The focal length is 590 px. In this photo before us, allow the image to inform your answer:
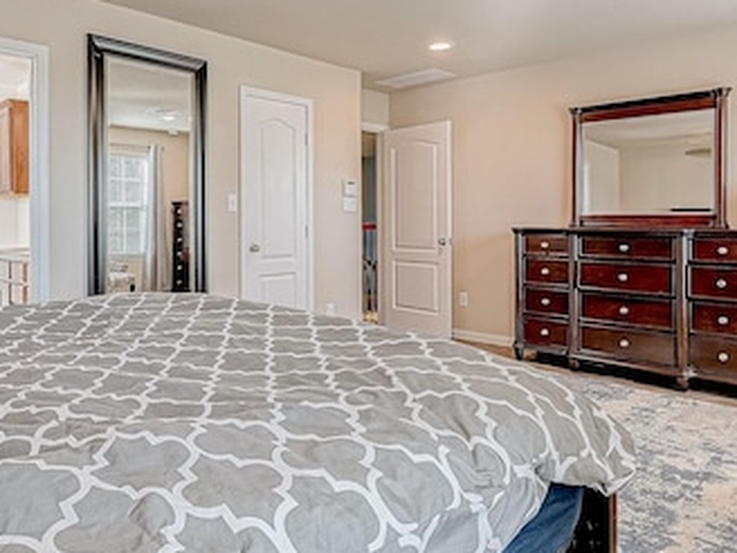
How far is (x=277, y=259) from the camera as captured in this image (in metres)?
4.50

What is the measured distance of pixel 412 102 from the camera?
230 inches

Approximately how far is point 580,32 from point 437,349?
352cm

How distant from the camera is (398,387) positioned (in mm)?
1205

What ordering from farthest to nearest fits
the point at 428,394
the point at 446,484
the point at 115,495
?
the point at 428,394 > the point at 446,484 > the point at 115,495

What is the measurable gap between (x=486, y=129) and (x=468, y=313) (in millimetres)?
1682

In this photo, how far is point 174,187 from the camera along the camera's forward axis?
370 centimetres

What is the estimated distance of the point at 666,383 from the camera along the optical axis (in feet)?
14.4

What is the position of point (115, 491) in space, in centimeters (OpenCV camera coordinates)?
(-32, 26, 72)

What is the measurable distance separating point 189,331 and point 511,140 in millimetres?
4167

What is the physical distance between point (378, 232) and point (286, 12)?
9.68 ft

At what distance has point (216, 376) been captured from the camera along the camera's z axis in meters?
1.27

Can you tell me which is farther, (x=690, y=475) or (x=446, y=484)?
(x=690, y=475)

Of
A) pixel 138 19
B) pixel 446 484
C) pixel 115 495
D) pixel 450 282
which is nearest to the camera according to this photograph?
pixel 115 495

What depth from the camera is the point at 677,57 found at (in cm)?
441

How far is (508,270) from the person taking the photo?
534 cm

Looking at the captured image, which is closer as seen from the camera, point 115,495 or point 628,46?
point 115,495

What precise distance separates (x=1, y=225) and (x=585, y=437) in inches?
200

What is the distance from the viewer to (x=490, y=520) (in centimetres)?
101

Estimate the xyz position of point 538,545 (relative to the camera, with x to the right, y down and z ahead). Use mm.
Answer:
(310, 504, 1248)

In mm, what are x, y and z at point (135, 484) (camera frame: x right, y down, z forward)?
(-298, 259, 741)

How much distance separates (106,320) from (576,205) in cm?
398

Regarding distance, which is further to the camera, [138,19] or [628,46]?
[628,46]
